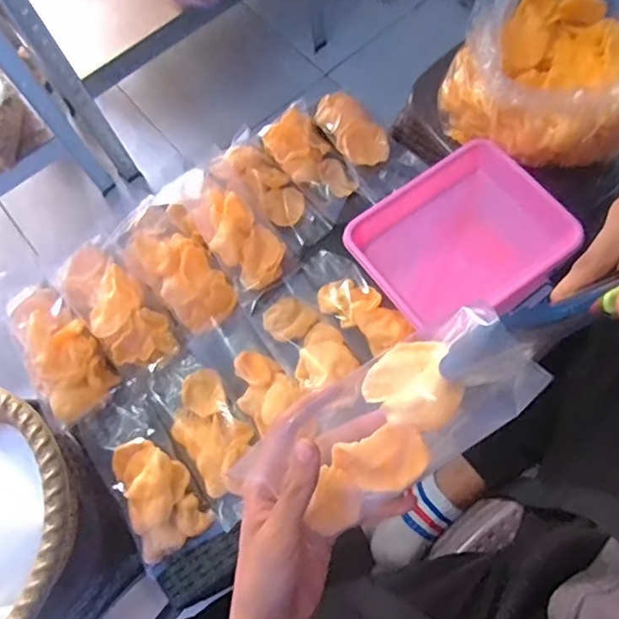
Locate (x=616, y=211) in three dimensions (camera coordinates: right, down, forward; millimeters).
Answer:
(205, -65, 374)

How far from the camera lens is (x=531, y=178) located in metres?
0.652

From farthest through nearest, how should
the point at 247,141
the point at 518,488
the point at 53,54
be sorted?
the point at 53,54 > the point at 247,141 > the point at 518,488

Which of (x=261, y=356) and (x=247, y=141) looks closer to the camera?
(x=261, y=356)

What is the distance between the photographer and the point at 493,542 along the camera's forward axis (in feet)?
1.895

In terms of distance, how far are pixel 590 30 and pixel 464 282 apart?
363 millimetres

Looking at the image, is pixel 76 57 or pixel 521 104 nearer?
pixel 521 104

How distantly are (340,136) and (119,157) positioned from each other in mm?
730

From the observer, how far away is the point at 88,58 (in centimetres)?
108.1

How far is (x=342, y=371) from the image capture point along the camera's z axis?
627mm

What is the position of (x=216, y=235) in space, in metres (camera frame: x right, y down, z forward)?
(-0.111, -0.089, 0.674)

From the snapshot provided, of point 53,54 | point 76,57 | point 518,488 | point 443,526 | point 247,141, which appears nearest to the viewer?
point 518,488

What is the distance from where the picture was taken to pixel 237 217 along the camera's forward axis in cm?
67.8

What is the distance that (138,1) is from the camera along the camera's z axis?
43.61 inches

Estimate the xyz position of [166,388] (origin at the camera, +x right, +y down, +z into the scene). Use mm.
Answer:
(-167, 91, 655)

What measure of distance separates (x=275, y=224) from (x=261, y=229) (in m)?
0.040

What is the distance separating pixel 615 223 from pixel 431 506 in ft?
1.345

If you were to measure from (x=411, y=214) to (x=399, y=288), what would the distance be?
0.093 m

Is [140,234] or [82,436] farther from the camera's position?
[140,234]

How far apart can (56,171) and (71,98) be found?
10.25 inches

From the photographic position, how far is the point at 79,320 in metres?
0.662

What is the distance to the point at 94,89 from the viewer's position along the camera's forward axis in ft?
3.589

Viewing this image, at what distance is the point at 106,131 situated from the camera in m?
1.192
